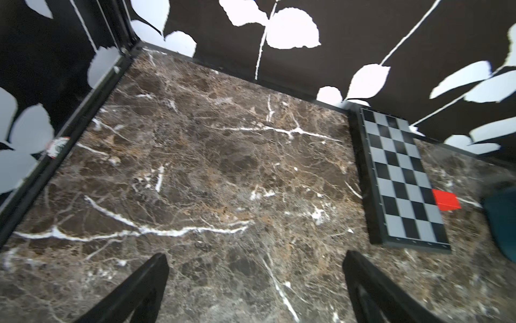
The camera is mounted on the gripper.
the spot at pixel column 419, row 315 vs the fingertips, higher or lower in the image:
lower
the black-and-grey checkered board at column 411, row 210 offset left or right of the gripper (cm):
28.6 to the right
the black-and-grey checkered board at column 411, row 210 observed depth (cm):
32.7
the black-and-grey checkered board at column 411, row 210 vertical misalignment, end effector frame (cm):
14.0 down
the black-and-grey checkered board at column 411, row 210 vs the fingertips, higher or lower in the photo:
higher
